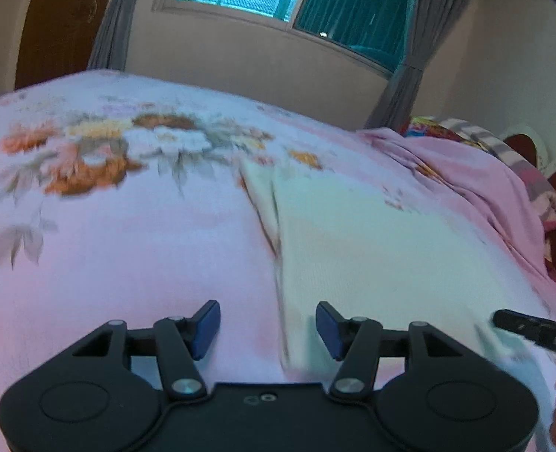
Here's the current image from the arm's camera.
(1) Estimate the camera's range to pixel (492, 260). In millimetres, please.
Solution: about 446 mm
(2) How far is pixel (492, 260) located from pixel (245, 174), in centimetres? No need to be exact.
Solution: about 52 cm
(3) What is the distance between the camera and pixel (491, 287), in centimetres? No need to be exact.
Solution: about 34 cm
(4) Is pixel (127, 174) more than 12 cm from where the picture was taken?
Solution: yes
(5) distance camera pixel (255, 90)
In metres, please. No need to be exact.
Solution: about 1.57 m
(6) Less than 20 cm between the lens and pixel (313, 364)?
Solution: yes
